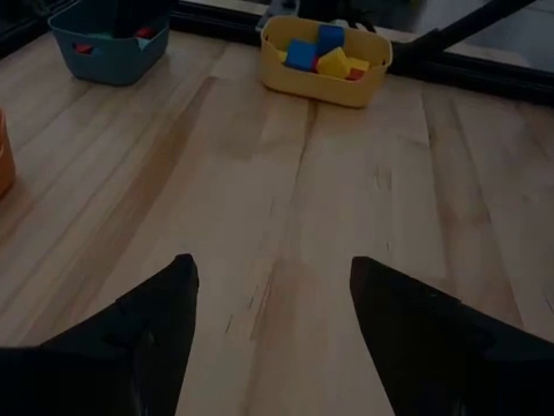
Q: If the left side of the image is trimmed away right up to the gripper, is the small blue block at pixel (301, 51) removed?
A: No
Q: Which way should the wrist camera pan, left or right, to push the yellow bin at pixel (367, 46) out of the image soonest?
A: Left
